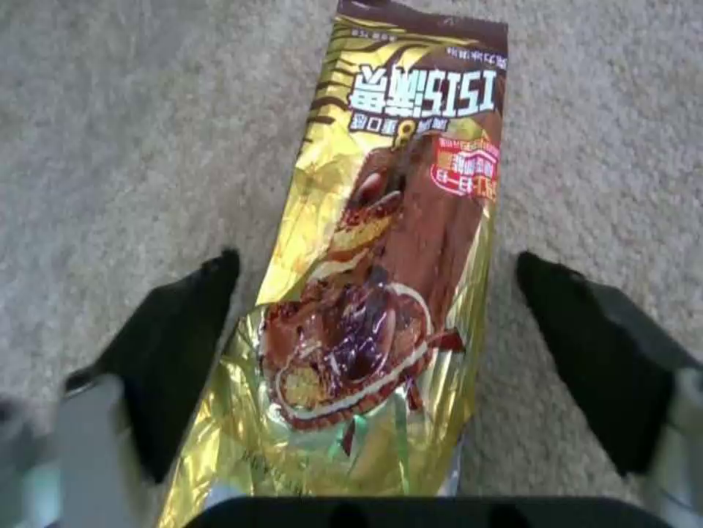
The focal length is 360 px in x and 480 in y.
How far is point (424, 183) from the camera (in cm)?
12.2
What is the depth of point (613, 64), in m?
0.16
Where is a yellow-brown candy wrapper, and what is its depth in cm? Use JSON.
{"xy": [340, 389], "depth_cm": 10.2}
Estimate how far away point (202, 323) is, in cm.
10.1
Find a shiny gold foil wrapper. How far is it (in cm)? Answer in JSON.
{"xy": [242, 449], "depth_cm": 10.2}
